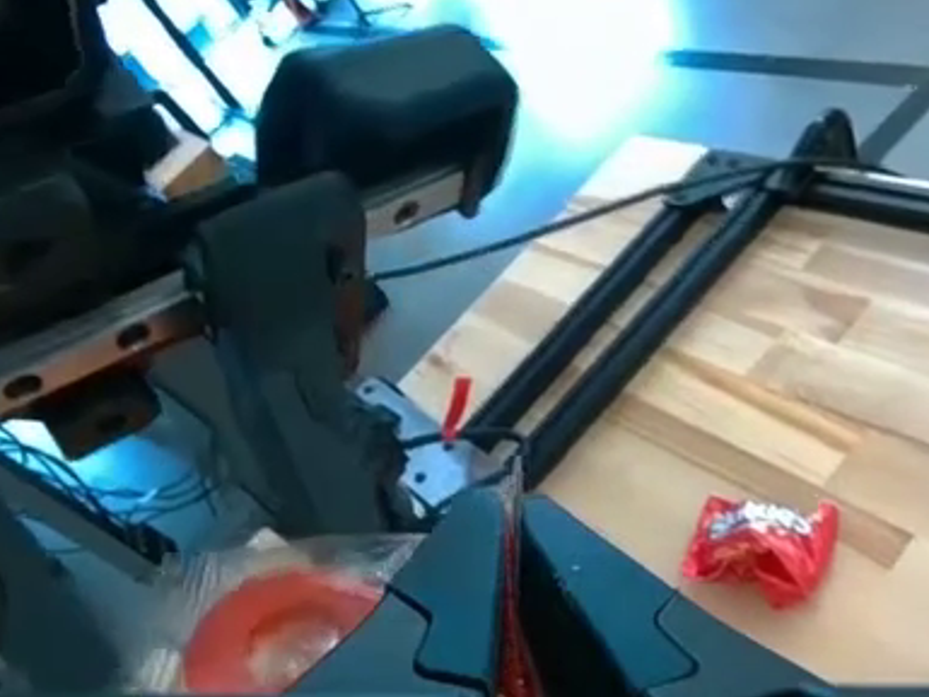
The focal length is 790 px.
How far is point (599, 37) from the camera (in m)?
2.70
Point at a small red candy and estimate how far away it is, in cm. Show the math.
Location: (766, 543)
Opposite edges: (700, 520), (828, 564)
Size in pixels = sqrt((828 - 700)^2 + (564 - 520)^2) = 135 px
Actual size ≈ 6.7 cm
Depth = focal length * actual size / size in pixels = 790 * 6.7 / 135 = 39.2 cm
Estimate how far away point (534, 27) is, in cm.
301.8
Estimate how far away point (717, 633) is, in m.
0.07
